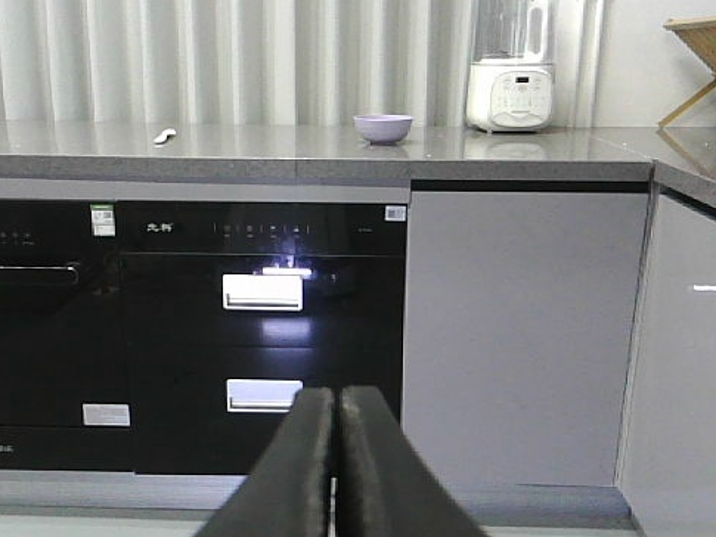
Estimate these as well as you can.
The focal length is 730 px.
What is the depth value of the pale-lilac bowl seen at [383, 126]? Measure in metres. Round it. Number only.
Answer:
1.6
What's the camera's distance to the whitish spoon seen at [166, 136]? Measure in metres. Round it. Number only.
Answer:
1.7
Is distance camera to the white jug-topped appliance seen at [514, 58] smaller than 0.8 m? Answer yes or no.
Answer:
no
What's the depth to the black built-in appliances seen at [133, 326]? Measure in metres. Round it. Number only.
Answer:
1.5
Give the 3D distance separating the black built-in appliances seen at [133, 326] and the whitish spoon seen at [166, 136]. Measure in metres. Round it. Number only.
Answer:
0.4
farther from camera: the spot at pixel [124, 208] or the spot at pixel [343, 391]?
Answer:
spot at pixel [124, 208]
is the spot at pixel [229, 432] closer than 3 m to the camera
Answer yes or no.
Answer:
yes
How far is the spot at pixel [608, 458] from where the picture was taken? Measure in metres. Round it. Number only.
Answer:
1.6
